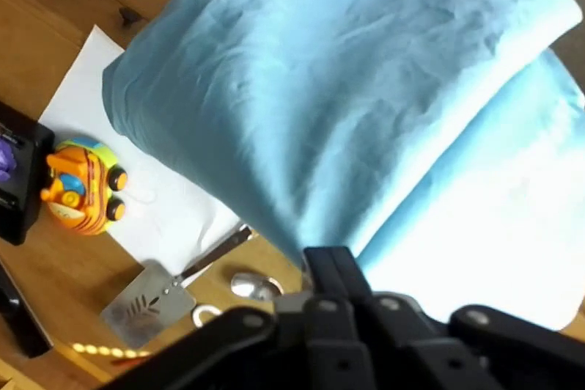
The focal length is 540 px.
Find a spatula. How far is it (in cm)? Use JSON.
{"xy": [149, 305], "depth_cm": 71.0}
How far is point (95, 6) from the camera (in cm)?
69.7
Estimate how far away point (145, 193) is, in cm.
65.9
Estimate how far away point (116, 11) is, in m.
0.71
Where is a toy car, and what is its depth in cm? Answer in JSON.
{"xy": [81, 188], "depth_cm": 62.4}
